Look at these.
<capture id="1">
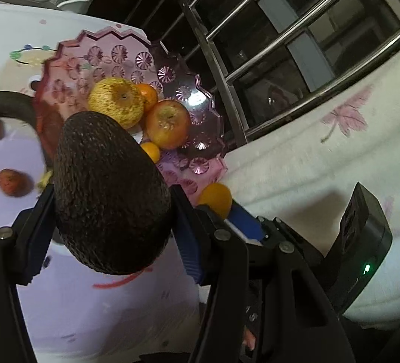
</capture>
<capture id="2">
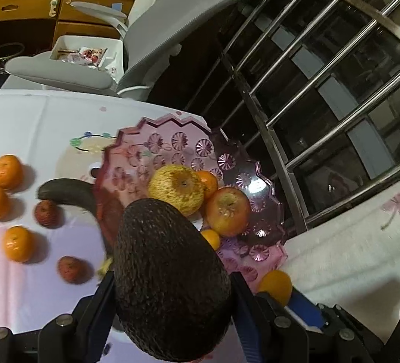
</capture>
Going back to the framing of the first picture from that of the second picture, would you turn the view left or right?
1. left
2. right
2. right
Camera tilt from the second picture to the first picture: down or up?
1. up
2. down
2. down
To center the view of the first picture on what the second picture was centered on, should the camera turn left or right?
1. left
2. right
1. left
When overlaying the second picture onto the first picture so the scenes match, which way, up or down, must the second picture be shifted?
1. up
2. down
1. up
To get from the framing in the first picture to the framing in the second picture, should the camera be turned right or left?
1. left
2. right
1. left
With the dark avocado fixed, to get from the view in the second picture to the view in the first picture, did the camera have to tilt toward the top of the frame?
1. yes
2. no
2. no
